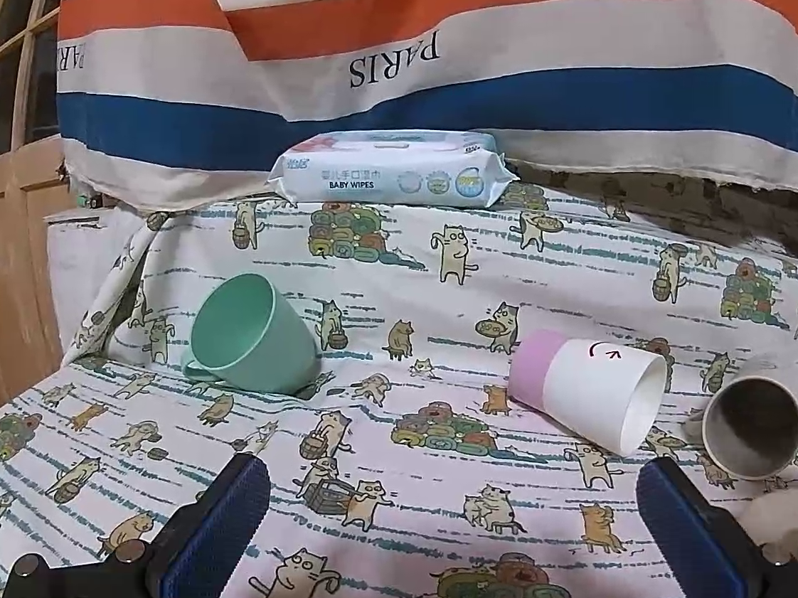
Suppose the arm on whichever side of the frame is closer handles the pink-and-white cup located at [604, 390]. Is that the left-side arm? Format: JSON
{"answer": "no"}
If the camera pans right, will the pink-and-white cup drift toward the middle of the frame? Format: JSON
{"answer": "yes"}
